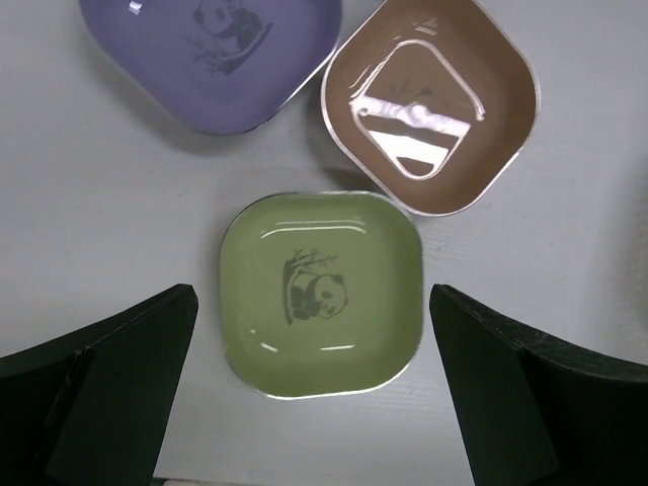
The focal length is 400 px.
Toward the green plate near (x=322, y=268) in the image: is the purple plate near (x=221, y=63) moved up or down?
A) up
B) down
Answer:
B
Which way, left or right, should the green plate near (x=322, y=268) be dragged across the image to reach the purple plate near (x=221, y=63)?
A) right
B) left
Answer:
B
